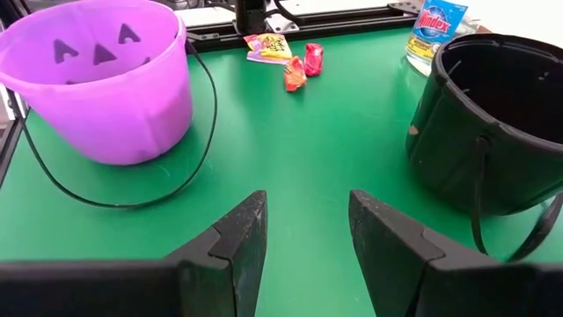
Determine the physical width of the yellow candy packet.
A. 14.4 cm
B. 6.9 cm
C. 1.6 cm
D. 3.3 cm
B
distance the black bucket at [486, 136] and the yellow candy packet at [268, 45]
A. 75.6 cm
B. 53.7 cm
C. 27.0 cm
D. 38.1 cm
D
